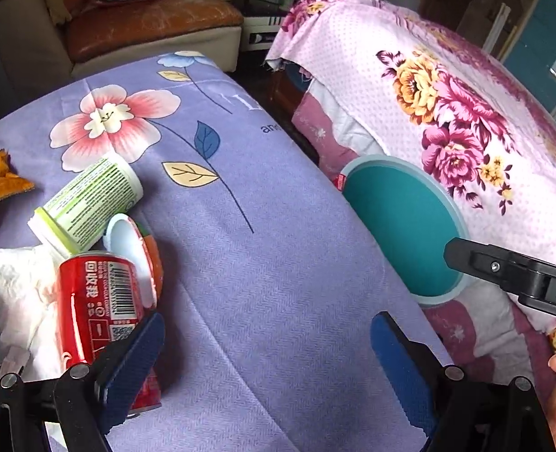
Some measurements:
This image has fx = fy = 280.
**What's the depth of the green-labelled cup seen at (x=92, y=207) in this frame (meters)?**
0.164 m, roughly.

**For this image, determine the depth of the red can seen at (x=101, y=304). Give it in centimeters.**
Depth: 12.6 cm.

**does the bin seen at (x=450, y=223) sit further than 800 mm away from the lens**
no

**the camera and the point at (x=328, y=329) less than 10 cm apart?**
no

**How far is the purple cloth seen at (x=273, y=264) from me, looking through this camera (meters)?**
0.214 m or so.

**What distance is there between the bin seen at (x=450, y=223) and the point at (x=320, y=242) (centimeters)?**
28.8 cm or so.

